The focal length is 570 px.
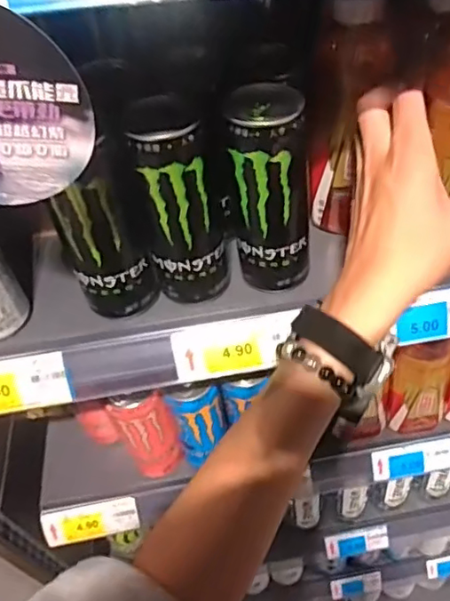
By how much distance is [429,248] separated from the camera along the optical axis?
33.3 centimetres

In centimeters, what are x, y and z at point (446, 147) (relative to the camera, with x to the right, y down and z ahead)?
(15.0, -10.2, 37.6)

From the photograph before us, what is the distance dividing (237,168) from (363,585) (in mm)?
977

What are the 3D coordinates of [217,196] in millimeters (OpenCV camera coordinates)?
(-3, -71, 406)

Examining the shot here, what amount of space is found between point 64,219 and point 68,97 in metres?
0.134

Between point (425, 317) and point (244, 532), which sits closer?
point (244, 532)

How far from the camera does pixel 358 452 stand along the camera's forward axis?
649mm

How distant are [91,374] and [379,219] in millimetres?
257

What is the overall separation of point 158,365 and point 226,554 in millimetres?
167

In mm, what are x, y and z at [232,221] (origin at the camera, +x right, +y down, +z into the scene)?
(7, -56, 423)

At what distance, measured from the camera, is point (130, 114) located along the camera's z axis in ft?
1.227

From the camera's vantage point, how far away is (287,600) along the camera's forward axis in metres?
1.125

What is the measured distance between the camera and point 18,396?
463 millimetres

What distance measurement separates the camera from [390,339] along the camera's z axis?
39.2 cm

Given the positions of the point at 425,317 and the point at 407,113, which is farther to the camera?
the point at 425,317

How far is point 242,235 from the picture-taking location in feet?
1.421

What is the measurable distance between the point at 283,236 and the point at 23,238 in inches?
9.52

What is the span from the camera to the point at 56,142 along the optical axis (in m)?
0.285

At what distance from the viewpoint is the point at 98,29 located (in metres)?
0.436

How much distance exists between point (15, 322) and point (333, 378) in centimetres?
26.2
